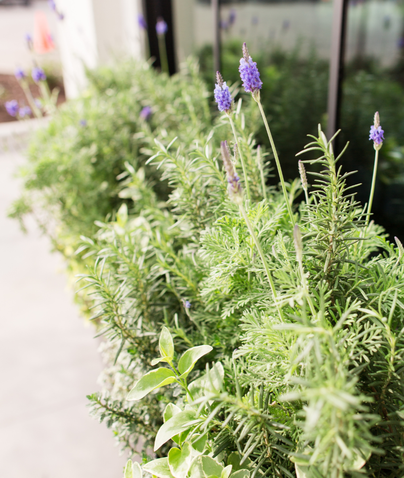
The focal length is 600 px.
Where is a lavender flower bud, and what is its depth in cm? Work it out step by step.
Pixel: (231, 175)
Opposite edges: (222, 141), (239, 203)
Span in pixels = √((239 − 222)² + (203 − 141)²) = 64 px
Actual span ≈ 4.6 cm
Depth = focal length × actual span / span in pixels = 600 × 4.6 / 64 = 43.1 cm
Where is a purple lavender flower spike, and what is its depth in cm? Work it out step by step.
Pixel: (249, 73)
Opposite edges: (243, 43), (255, 94)
Span in pixels = √((255 − 243)² + (94 − 43)²) = 52 px
Actual span ≈ 4.2 cm
Depth = focal length × actual span / span in pixels = 600 × 4.2 / 52 = 48.5 cm
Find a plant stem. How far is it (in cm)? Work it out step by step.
Pixel: (277, 164)
Opposite edges: (258, 99), (294, 226)
Span in pixels = √((294 − 258)² + (226 − 99)²) = 132 px
Actual span ≈ 10.6 cm
Depth = focal length × actual span / span in pixels = 600 × 10.6 / 132 = 48.2 cm
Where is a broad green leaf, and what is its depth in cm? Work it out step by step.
Pixel: (151, 383)
Opposite edges: (126, 397), (172, 371)
Span in pixels = √((172 − 126)² + (397 − 371)²) = 53 px
Actual span ≈ 4.8 cm
Depth = focal length × actual span / span in pixels = 600 × 4.8 / 53 = 54.3 cm
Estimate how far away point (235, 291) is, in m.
0.600
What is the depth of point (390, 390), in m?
0.468
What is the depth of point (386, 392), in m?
0.476
